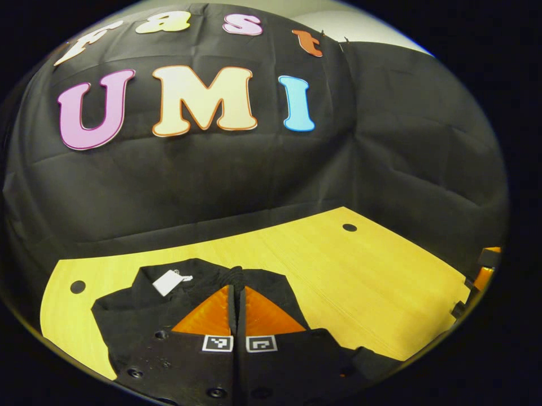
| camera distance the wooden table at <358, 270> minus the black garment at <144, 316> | 6.5 inches. |
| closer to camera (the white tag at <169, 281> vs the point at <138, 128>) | The white tag at <169, 281>. |
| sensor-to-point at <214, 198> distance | 23.2 inches. |
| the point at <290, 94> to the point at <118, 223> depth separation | 4.1 inches. |
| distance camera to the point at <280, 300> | 10.9 inches. |
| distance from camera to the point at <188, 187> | 20.8 inches. |
